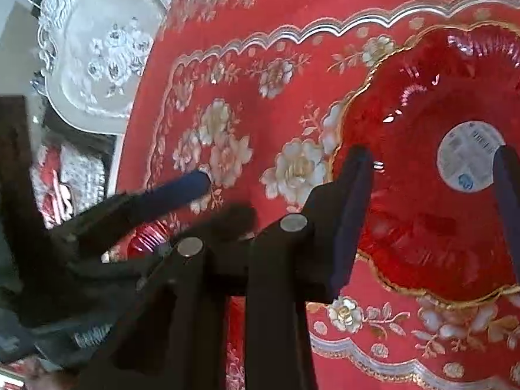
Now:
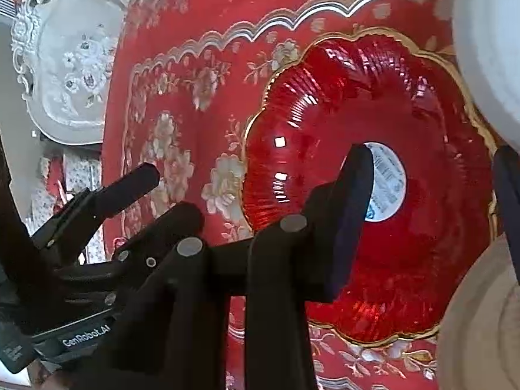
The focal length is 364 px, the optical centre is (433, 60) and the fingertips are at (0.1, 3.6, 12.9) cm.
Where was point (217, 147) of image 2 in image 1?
[287, 132]
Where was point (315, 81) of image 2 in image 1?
[426, 65]
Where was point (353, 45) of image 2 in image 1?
[467, 36]
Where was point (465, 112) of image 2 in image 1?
out of view
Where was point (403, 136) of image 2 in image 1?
[505, 114]
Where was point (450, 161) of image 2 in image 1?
out of view
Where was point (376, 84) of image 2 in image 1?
[483, 70]
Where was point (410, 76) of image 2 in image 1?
out of view
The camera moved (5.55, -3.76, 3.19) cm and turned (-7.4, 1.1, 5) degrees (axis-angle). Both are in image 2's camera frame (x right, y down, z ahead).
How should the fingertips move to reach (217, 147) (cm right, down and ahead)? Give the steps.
Same point in image 1: (287, 132)
Lens distortion: too large to triangulate
Estimated depth ≈ 25.8 cm
Right of the camera ≈ -18.0 cm
Down from the camera ≈ 7.2 cm
From the fingertips = (right, down, depth) - fingertips = (-18.0, 7.2, 25.8) - (0.1, 3.6, 12.9) = (-18.1, 3.6, 12.9) cm
Between the fingers? no
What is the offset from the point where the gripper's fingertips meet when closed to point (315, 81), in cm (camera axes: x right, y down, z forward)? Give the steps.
Same point in image 1: (426, 65)
Lens distortion: small
With the camera's turn undone = (426, 65) rotated by (7.4, -1.1, -5) degrees = (417, 19)
Disparity in x = 417 - 315 = 102 px
Pixels from centre = 417 - 433 = -16 px
Depth = (focal length · move right - pixels from centre · move ahead) / disparity = (364 · 5.55 - (-16) · 3.19) / 102 = (2020.2 - (-51.04)) / 102 = 2071.24 / 102 = 20.3 cm
Right of the camera ≈ -6.9 cm
Down from the camera ≈ 1.2 cm
From the fingertips = (right, down, depth) - fingertips = (-6.9, 1.2, 20.3) - (0.1, 3.6, 12.9) = (-7.0, -2.4, 7.4) cm
Between the fingers? no
